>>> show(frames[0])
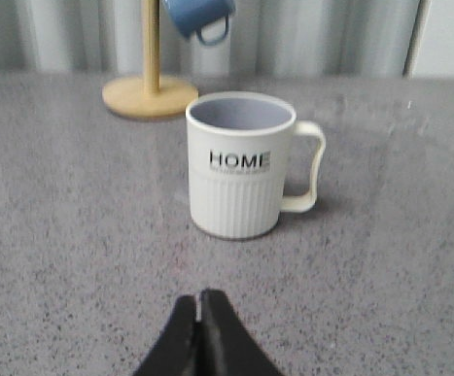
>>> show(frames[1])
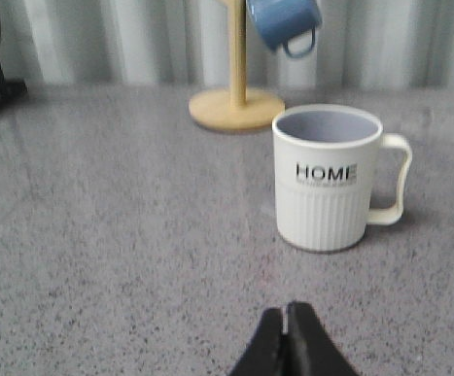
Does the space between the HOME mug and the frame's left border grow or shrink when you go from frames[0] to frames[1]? grow
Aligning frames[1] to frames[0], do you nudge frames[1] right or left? left
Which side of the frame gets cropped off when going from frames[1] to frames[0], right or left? left
